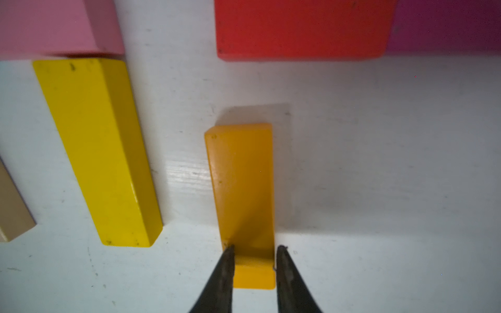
Laterally, the magenta block near x=444, y=24 lies away from the gripper tips by 2.5 in to the right.
Relative to where the jaws point in the wrist view, the amber block near x=241, y=184 is 1.7 in up.
Depth aside, aligning with the red block near x=300, y=26 needs a move of 0.7 in to the right and 3.9 in up.
Pointing the TCP at the magenta block near x=444, y=24 means moving it in the image up.
The magenta block near x=444, y=24 lies ahead of the gripper tips, along the gripper axis, by 0.3 in.
